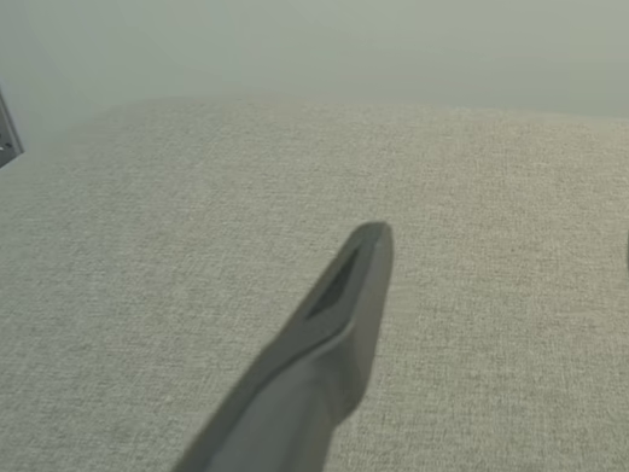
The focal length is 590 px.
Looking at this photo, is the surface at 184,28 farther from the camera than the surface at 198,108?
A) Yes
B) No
A

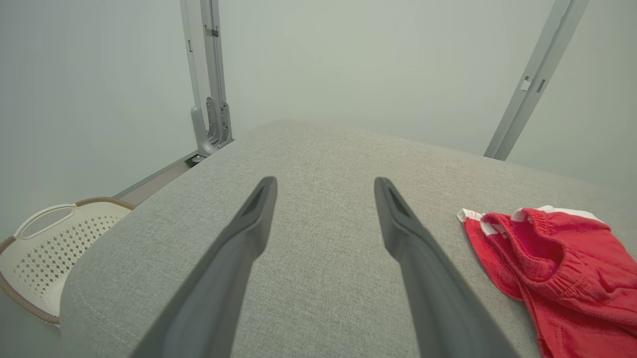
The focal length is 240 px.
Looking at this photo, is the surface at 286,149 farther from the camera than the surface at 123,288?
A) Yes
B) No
A

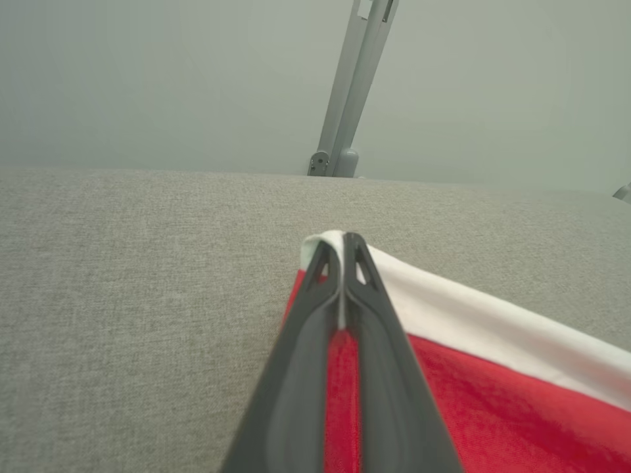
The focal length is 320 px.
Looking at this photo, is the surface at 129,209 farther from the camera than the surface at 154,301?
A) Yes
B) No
A

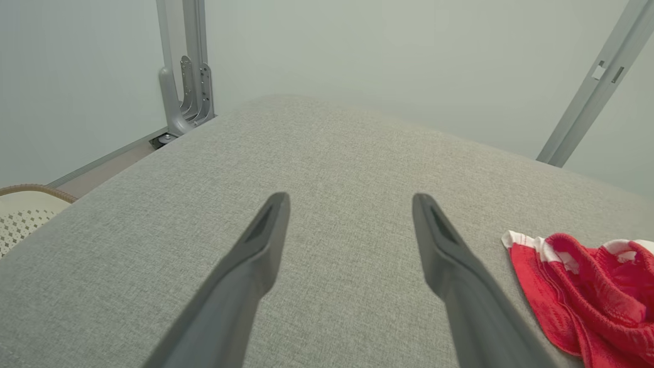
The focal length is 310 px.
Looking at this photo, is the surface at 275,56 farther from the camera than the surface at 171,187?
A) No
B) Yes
B

